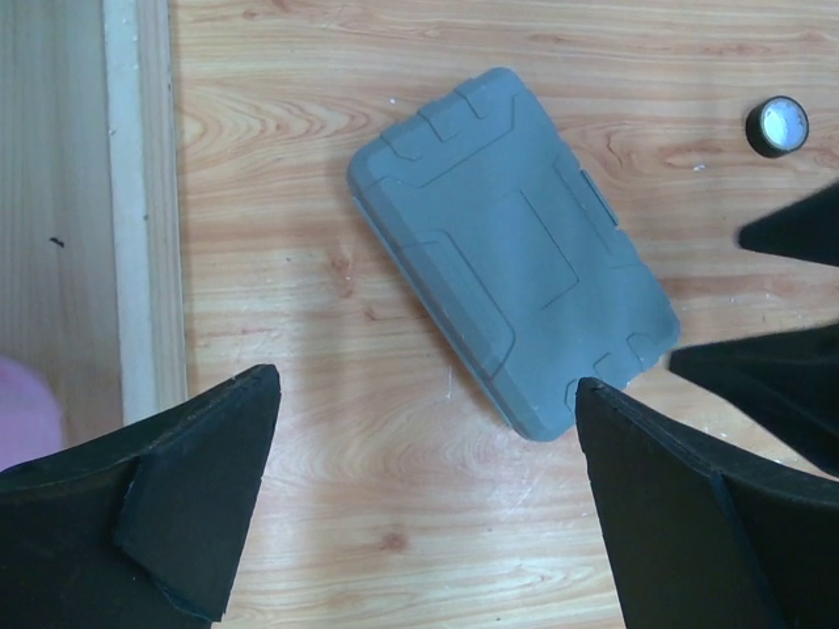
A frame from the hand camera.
Q: If a tool sits on the right side of the disc in the camera's view and pushes it sideways, will the disc move away from the gripper?
A: no
Q: Which way, left or right, should a helper shove the disc, as seen by the camera, so the gap between it and the gripper shrinks?
A: left
